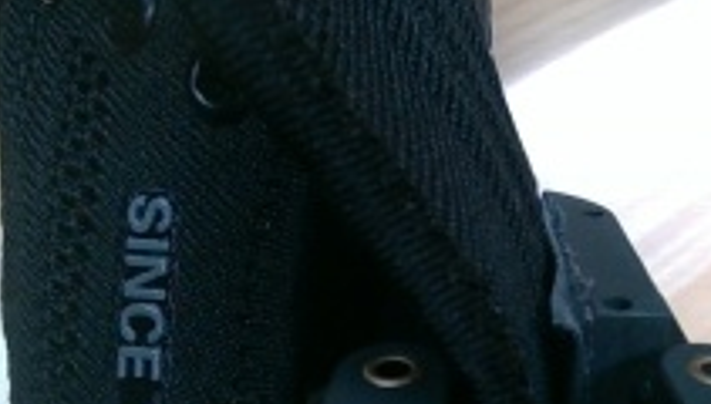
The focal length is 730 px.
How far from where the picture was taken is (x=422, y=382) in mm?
72

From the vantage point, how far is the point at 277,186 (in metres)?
0.09

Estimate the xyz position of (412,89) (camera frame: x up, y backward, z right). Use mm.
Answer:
(12, -80, 6)

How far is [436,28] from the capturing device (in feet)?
0.29

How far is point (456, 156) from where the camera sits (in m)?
0.08

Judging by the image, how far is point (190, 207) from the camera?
0.09 metres

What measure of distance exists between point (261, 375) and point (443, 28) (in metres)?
0.05

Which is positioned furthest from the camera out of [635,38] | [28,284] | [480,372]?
[635,38]

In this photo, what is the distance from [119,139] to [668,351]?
0.224ft

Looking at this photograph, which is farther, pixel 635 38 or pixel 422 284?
pixel 635 38

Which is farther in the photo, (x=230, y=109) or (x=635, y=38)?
(x=635, y=38)

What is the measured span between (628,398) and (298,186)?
4.7 cm

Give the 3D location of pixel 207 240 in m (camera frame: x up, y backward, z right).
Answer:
(-0.005, -0.092, -0.018)

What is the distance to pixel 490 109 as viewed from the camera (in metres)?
0.09

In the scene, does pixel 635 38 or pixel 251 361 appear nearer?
pixel 251 361

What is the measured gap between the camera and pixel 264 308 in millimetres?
93

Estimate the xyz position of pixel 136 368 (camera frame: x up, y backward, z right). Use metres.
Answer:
(-0.021, -0.093, -0.027)

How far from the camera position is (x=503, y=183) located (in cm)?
8.6

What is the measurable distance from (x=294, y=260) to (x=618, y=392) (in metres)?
0.04

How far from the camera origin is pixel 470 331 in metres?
0.07

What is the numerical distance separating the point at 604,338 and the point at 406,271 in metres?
0.02

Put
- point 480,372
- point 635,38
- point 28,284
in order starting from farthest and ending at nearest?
point 635,38 → point 28,284 → point 480,372

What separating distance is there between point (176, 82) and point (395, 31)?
2.8cm
